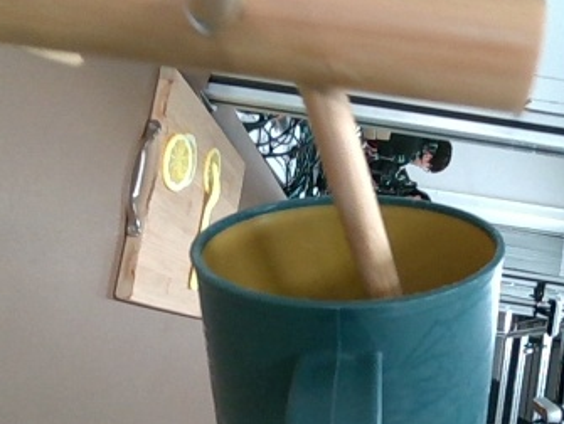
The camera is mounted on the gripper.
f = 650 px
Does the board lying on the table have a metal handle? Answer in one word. Yes
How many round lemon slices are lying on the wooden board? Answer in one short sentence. There is one round lemon slice on the board.
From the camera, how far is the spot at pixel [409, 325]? 138 millimeters
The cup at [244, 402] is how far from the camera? 156 millimeters
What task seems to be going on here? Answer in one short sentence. A wooden tool is being put into or taken out of a mug.
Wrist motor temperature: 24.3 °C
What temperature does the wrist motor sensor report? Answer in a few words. 24.3 °C
